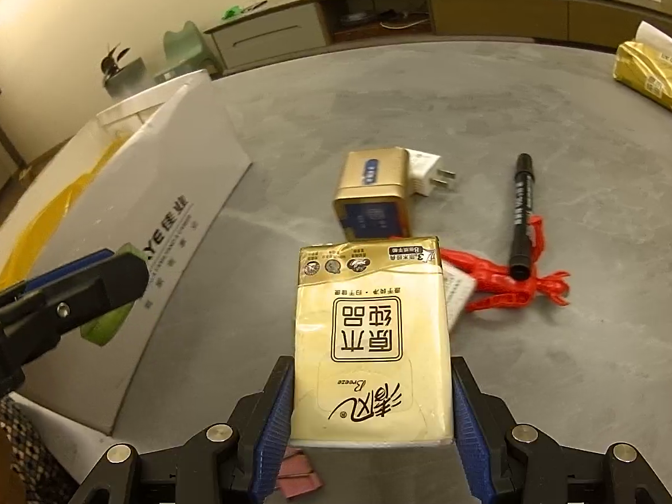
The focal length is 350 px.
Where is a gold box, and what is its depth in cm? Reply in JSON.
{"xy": [372, 196], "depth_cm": 22.0}
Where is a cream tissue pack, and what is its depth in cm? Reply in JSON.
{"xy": [372, 328], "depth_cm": 12.1}
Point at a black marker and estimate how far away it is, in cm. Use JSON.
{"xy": [521, 214], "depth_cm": 21.7}
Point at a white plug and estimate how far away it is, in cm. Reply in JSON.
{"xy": [430, 175], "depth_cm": 26.8}
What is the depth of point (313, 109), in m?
0.413
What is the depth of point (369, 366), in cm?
11.4
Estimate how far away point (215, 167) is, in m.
0.314
